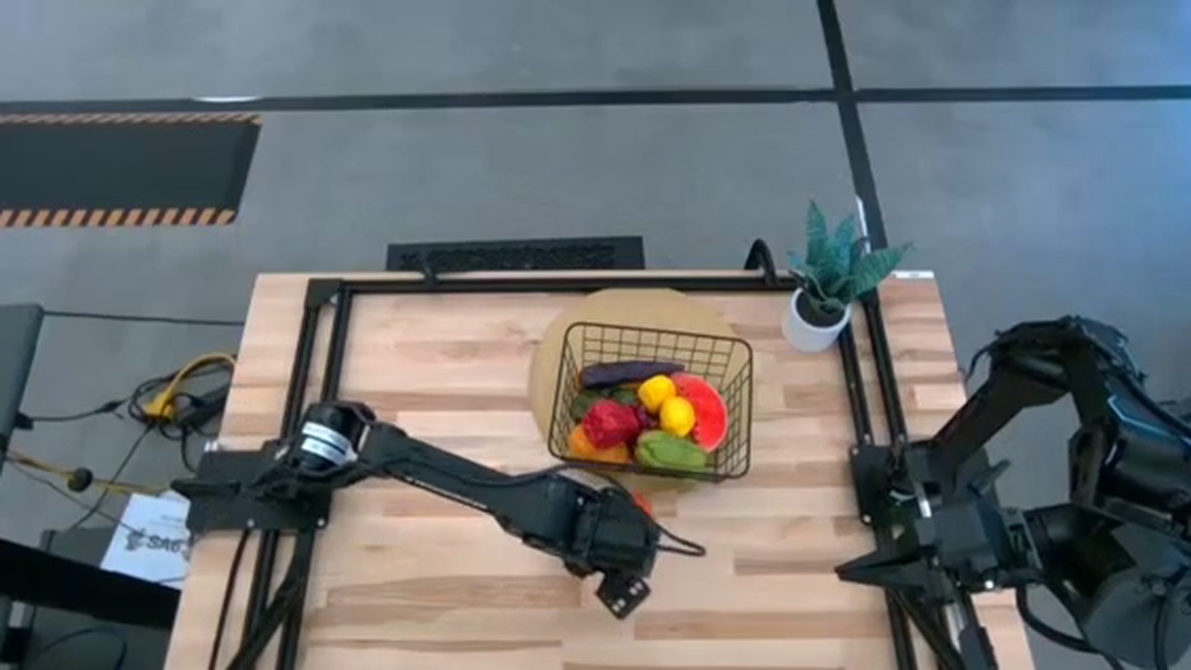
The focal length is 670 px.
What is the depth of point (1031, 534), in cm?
50.0
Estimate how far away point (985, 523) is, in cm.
46.6
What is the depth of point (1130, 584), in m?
0.414
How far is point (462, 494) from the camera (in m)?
0.683
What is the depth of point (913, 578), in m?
0.527
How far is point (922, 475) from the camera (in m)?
0.551
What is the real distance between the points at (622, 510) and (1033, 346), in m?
0.480
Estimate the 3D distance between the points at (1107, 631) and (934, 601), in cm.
11.2
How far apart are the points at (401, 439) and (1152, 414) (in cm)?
63.1
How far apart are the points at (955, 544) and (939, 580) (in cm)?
6.4
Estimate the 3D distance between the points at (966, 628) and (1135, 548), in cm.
12.0
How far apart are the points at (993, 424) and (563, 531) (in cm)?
51.4
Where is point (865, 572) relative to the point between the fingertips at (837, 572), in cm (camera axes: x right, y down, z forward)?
1.6, -0.5, -1.8
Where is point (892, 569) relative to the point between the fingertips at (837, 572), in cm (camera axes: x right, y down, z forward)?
3.4, -1.0, -2.9
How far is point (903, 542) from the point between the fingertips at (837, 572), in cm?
6.0
